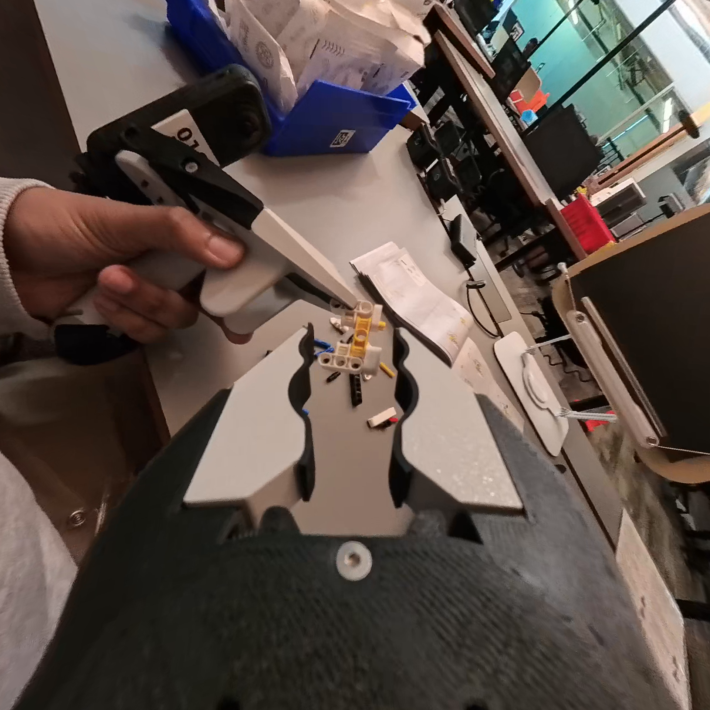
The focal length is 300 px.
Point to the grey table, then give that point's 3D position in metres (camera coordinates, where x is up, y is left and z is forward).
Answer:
(345, 215), at (0.197, 0.013, 0.419)

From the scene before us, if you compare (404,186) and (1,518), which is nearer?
(1,518)

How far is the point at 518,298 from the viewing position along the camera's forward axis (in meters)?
3.097

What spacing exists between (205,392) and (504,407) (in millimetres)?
442

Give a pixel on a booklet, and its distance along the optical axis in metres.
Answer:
(415, 303), 0.414 metres

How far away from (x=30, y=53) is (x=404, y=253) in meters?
0.419

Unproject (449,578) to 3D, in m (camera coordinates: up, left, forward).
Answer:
(-0.036, -0.015, 0.048)

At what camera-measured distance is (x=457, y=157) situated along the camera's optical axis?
2.656m

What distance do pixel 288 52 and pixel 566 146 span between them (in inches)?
105.62

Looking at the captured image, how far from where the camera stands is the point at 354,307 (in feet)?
0.520

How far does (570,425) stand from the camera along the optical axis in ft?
2.078

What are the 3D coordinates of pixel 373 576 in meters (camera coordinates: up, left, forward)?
(-0.036, -0.003, 0.049)

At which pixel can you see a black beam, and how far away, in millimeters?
(355, 389), 296 millimeters

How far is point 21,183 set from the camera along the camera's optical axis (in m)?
0.137

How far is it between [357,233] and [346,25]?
0.200m

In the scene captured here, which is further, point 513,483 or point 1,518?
point 1,518

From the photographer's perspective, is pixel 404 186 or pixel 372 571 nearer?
pixel 372 571

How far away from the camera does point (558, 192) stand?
228.0 centimetres

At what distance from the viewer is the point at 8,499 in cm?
11.6

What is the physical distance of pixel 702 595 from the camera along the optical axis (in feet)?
9.575
